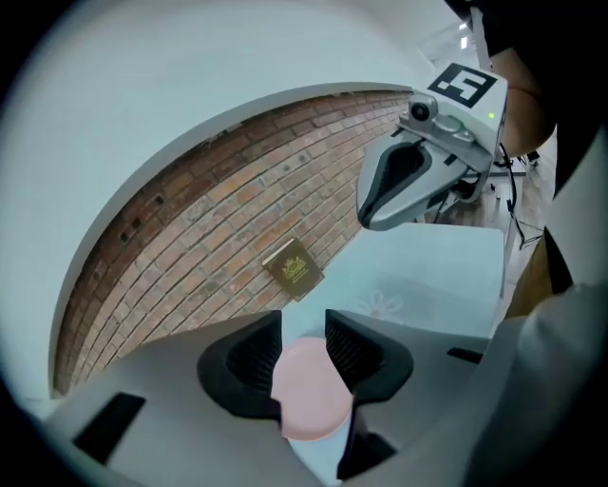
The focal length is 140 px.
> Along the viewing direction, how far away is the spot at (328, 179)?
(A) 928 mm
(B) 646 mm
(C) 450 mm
(B)
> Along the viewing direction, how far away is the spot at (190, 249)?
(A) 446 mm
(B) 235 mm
(A)
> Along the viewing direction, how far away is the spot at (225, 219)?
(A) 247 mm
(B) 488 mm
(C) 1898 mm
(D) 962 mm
(B)
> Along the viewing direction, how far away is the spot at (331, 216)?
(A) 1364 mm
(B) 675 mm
(B)
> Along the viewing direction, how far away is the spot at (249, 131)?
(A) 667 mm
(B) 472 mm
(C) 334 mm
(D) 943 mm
(B)
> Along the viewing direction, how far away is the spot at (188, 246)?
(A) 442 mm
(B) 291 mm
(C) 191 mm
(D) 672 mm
(A)
